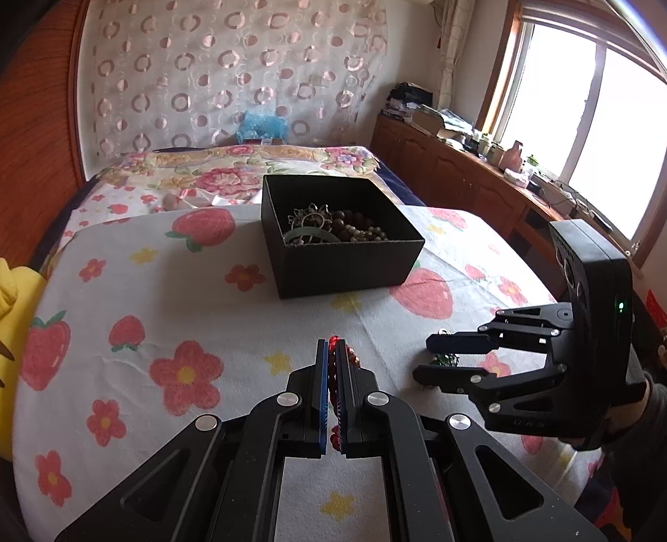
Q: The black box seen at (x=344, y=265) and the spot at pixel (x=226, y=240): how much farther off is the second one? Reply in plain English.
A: With the black box seen at (x=344, y=265) set to zero depth, the spot at pixel (x=226, y=240) sits at 48 millimetres.
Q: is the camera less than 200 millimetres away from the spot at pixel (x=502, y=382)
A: yep
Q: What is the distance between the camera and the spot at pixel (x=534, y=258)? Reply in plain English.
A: Seen from the camera, the spot at pixel (x=534, y=258) lies at a depth of 1254 millimetres.
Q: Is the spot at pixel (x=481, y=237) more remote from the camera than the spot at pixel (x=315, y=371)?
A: yep
